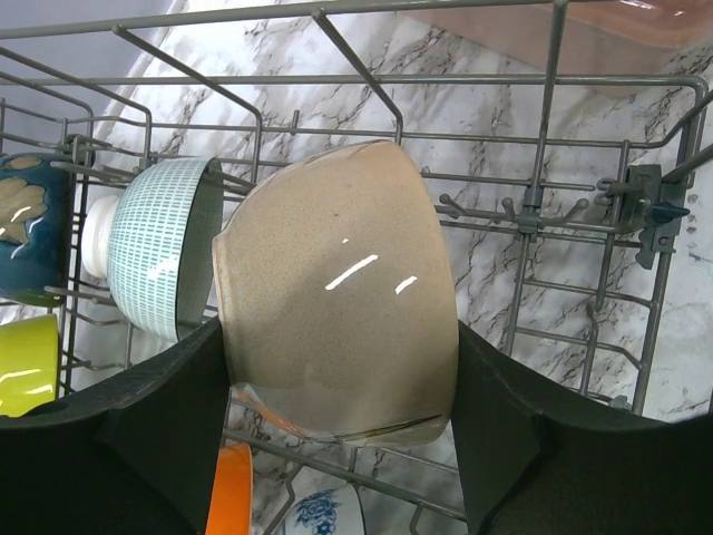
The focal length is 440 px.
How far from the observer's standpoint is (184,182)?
222 millimetres

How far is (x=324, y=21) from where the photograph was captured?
0.17m

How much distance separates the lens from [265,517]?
0.37 m

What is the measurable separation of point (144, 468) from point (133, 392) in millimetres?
15

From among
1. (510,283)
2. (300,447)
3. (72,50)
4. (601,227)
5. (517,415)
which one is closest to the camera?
(517,415)

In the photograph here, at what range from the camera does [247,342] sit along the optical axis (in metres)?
0.13

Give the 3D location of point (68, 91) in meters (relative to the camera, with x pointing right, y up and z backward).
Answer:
(-0.272, 0.168, -0.402)

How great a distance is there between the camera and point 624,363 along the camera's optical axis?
274 millimetres

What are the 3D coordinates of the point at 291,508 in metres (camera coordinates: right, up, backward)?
(-0.043, -0.146, -0.268)

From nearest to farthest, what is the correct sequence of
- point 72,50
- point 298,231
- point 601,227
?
point 298,231 → point 601,227 → point 72,50

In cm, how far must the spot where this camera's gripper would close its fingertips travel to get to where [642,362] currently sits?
14.9

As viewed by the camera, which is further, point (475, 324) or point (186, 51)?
point (186, 51)

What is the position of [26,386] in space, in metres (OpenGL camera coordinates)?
(-0.247, -0.084, -0.319)

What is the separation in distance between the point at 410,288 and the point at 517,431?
0.05m

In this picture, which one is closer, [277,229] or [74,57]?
[277,229]

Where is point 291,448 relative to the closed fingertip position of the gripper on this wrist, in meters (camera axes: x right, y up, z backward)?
(-0.050, -0.126, -0.209)

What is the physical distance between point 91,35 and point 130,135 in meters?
0.09

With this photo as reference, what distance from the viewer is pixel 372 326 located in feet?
0.40

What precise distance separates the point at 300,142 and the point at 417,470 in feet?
0.89

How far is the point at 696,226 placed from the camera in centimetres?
26.1

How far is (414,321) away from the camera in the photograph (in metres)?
0.12

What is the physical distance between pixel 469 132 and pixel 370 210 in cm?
21.7

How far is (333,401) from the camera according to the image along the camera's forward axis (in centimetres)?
12.9

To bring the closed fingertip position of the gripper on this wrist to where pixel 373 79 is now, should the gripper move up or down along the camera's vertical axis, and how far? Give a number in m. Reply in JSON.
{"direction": "up", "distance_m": 0.119}

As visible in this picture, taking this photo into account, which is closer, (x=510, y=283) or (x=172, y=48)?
(x=510, y=283)

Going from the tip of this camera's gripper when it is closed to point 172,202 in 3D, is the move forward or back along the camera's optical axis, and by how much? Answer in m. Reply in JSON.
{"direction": "forward", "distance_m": 0.066}

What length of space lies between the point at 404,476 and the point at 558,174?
242 millimetres
